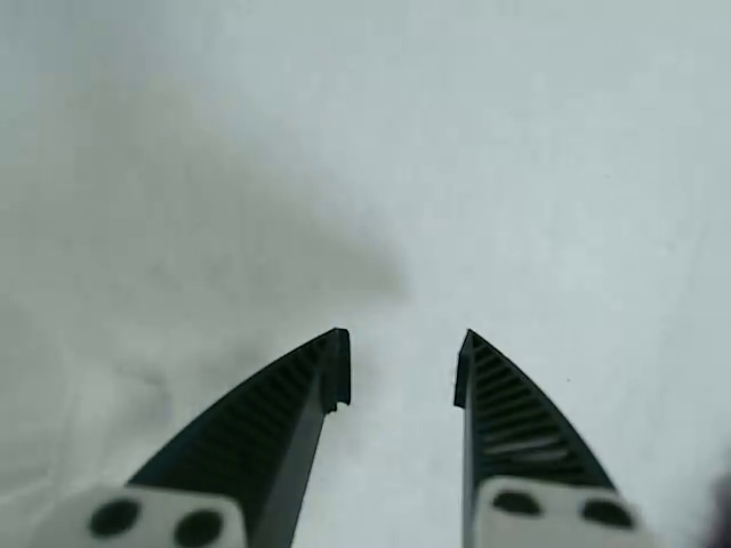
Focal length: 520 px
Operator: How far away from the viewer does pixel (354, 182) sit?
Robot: ~14.3 cm.
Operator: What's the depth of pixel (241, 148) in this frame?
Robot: ~13.9 cm.
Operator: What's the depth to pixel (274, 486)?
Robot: ~8.2 cm.
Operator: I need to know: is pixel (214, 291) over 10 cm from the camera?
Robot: Yes.
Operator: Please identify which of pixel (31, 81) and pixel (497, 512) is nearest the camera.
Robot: Pixel (497, 512).
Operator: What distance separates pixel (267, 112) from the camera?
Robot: ~13.9 cm.
